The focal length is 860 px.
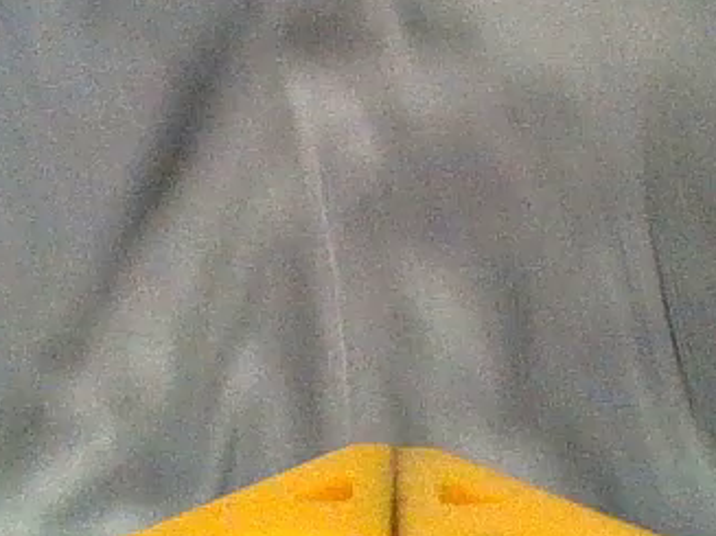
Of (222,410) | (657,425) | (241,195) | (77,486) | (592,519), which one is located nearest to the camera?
(592,519)

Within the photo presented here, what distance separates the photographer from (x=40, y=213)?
259 mm

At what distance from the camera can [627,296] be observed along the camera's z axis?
0.620 feet

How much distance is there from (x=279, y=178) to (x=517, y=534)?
15.4 centimetres

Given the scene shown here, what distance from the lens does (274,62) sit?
20.6 cm

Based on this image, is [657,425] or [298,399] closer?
[657,425]

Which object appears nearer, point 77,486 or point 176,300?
point 176,300

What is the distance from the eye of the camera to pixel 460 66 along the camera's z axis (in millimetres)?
186

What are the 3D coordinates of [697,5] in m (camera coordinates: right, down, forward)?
(0.066, -0.051, 0.161)

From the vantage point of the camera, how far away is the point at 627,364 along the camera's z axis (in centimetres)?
19.5

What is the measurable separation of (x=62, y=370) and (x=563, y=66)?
18.6 cm

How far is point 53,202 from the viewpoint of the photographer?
0.255 metres

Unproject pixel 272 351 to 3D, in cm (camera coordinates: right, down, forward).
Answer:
(-2.3, 2.2, 23.8)

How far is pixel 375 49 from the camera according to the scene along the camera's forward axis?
0.194 meters

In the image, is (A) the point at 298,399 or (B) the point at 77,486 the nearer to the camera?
(A) the point at 298,399

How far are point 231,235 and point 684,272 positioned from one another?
0.375 feet

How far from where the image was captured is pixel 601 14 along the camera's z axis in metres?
0.170

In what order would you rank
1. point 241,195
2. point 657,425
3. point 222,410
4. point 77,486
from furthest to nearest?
1. point 77,486
2. point 222,410
3. point 241,195
4. point 657,425

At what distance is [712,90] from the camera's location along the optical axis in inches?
6.52

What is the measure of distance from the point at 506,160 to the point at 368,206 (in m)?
0.037

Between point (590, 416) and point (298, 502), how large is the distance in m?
0.138

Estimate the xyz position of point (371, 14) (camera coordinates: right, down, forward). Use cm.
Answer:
(0.3, -5.8, 19.1)
